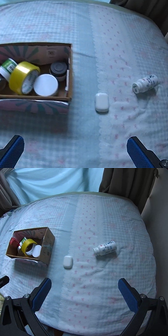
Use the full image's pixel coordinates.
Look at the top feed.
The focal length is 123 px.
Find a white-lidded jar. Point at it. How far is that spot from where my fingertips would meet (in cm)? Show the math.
Where the fingertips would meet: at (75, 134), depth: about 13.1 cm
White-lidded jar: at (46, 84), depth: about 32.1 cm
Forward = object depth - fingertip depth = 32.1 - 13.1 = 19.0 cm
Right of the fingertips: about -8.1 cm
Down from the fingertips: about -8.2 cm
Total distance = sqrt(forward^2 + right^2 + down^2) = sqrt(19.0^2 + (-8.1)^2 + (-8.2)^2) = 22.2 cm
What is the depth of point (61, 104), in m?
0.280
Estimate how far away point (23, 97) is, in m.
0.254
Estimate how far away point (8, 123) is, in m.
0.315
